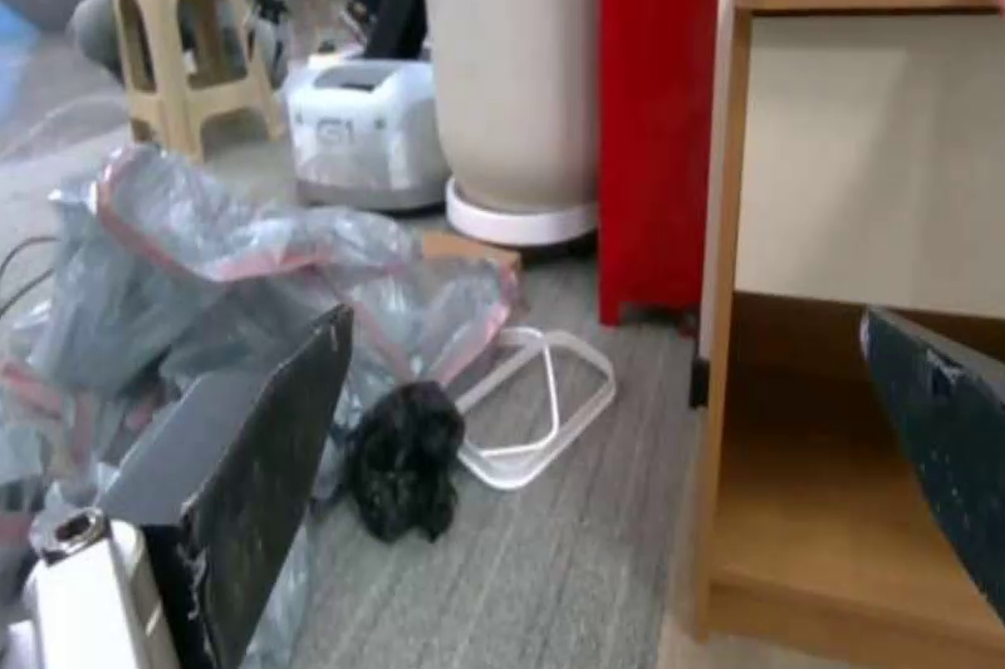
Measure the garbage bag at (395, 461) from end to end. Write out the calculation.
Actual span ~ 11.7 cm
Endpoints: (347, 461), (454, 461)
Apparent span = 454 - 347 = 107 px
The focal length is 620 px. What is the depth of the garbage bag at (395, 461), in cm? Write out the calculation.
Distance from the camera = focal length * actual span / apparent span = 620 * 11.7 / 107 = 67.8 cm
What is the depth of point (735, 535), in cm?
57.1
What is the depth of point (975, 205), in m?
0.38
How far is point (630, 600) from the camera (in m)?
0.61
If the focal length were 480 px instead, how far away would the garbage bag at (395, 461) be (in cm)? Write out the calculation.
Distance from the camera = focal length * actual span / apparent span = 480 * 11.7 / 107 = 52.5 cm
